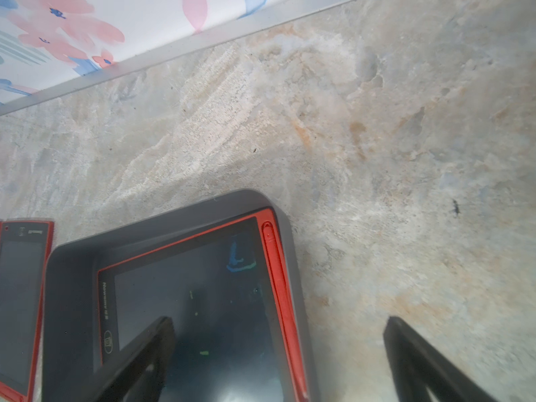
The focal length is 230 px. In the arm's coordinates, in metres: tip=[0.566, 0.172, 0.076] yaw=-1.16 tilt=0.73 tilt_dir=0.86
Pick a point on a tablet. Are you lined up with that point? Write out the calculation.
Tablet: at (24, 303)
Spot straight below the gripper: (321, 293)
Gap right in the picture ~ -0.412 m
Gap up in the picture ~ -0.044 m
Picture right, in the arm's axes = (cos(yaw), sin(yaw)) = (cos(-1.16), sin(-1.16)) = (0.399, -0.917)
Picture up, in the arm's axes = (-sin(yaw), cos(yaw)) = (0.917, 0.399)
Move = gap right * picture right + gap up * picture up = -0.412 * (0.399, -0.917) + (-0.044) * (0.917, 0.399) = (-0.205, 0.360) m
New position = tip + move = (0.566, 0.172) + (-0.205, 0.360) = (0.361, 0.532) m
Distance to move = sqrt((-0.205)**2 + 0.360**2) = 0.414 m
Lined up (within 0.02 m)? 0.414 >= 0.02, so no
